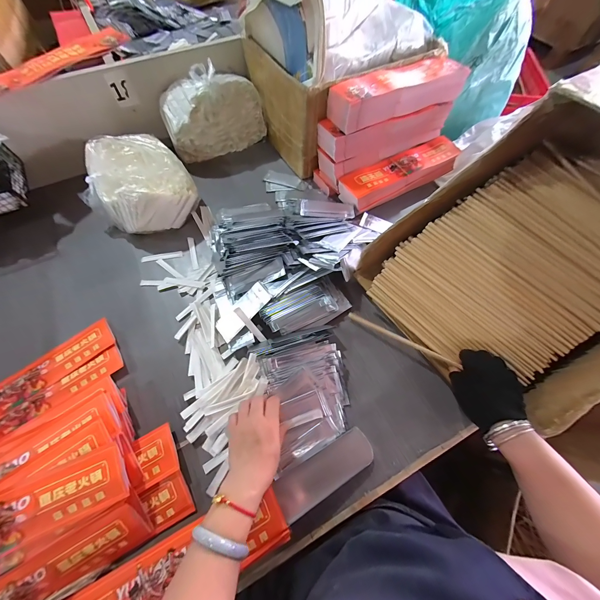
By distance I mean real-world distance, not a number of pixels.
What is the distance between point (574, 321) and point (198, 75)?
901mm

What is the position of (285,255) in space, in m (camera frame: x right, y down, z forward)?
(-0.029, -0.088, 0.519)

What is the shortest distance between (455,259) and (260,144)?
2.078 feet

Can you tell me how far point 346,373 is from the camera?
0.485 metres

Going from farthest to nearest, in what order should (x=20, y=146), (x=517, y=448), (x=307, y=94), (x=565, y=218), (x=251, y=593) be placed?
1. (x=20, y=146)
2. (x=307, y=94)
3. (x=565, y=218)
4. (x=251, y=593)
5. (x=517, y=448)

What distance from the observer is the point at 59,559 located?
33.8cm

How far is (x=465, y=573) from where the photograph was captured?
220 millimetres

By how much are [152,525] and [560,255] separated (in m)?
0.767

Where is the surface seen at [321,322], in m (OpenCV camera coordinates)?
(0.044, 0.044, 0.523)

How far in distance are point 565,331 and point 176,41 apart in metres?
1.525

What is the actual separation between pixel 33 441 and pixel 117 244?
0.405 m

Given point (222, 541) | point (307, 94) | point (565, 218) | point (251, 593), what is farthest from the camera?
point (307, 94)

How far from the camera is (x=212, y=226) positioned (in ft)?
2.074

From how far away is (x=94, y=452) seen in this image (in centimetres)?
36.5

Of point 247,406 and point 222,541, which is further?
point 247,406

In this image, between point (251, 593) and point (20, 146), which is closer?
point (251, 593)

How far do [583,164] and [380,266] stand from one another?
41.0 centimetres

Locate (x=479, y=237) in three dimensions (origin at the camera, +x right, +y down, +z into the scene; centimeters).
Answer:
(32.1, -11.1, 46.9)

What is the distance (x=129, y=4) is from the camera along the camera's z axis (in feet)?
3.213

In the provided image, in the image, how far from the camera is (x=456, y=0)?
0.862 metres

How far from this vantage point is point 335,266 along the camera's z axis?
51.6 cm

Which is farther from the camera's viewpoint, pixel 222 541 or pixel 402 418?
pixel 402 418

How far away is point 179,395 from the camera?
469 mm
